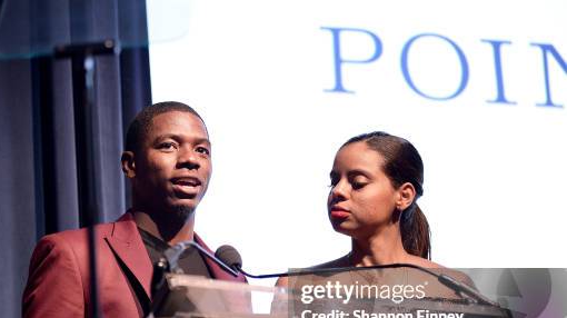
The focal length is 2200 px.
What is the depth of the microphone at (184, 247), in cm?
373.5
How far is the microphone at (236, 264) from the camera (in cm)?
462.5
